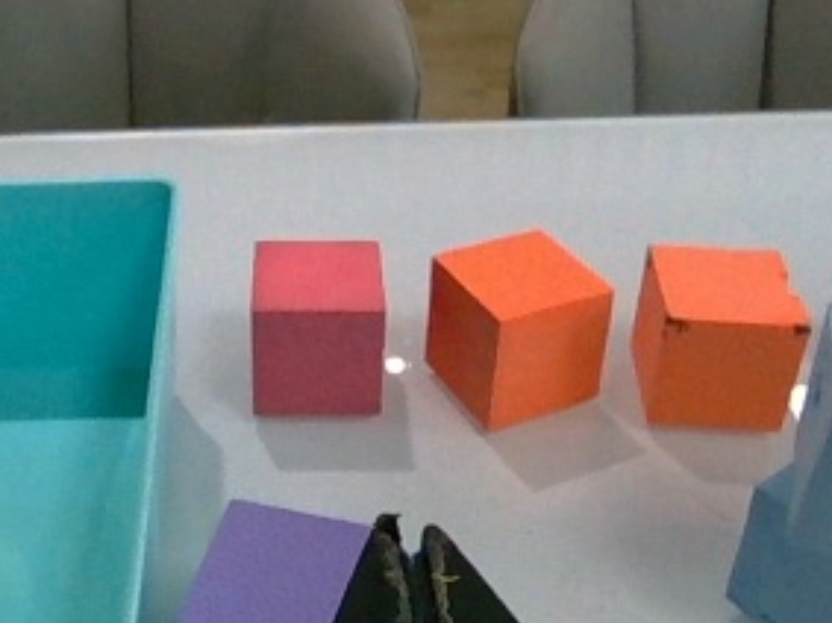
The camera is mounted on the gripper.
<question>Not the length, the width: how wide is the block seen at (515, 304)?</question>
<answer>About 0.086 meters</answer>
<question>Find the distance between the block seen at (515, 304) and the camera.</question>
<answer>About 0.501 meters</answer>
